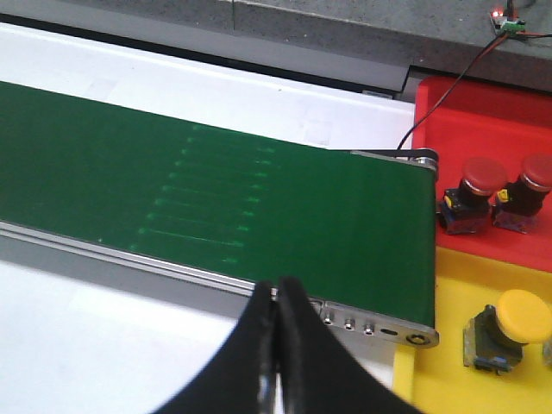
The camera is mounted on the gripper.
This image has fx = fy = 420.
**If a grasp were aimed at the exact centre of this view, on which side of the gripper would the red button at column 486, row 174 be, left or right?**
right

**Nudging the yellow tray at column 432, row 379 so it sits nearer the image's vertical centre line means moving it which way, left or right?**
left

**If the screen darkens row by row starting at the top, which of the yellow-capped button at column 523, row 315 or the red button at column 486, row 174 goes dark first?**
the red button

